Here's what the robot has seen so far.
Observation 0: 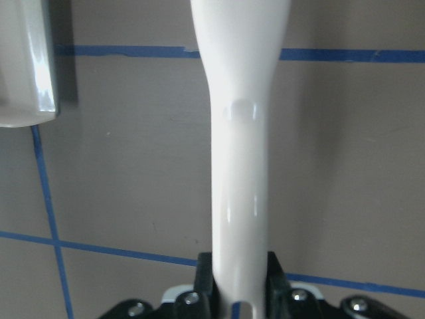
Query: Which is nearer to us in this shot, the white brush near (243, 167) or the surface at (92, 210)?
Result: the white brush near (243, 167)
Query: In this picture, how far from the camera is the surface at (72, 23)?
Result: 0.293 m
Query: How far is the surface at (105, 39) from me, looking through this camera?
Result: 0.293 m
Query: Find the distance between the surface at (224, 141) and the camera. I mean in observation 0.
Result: 0.126 m
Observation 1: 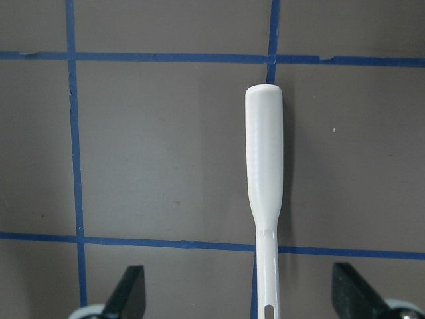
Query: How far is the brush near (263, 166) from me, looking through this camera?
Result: 0.326 m
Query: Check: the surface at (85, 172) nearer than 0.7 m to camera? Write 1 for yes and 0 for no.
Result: 1
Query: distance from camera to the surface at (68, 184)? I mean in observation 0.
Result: 0.366 m
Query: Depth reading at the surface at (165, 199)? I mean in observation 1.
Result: 0.401 m
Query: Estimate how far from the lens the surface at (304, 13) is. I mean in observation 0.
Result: 0.252 m
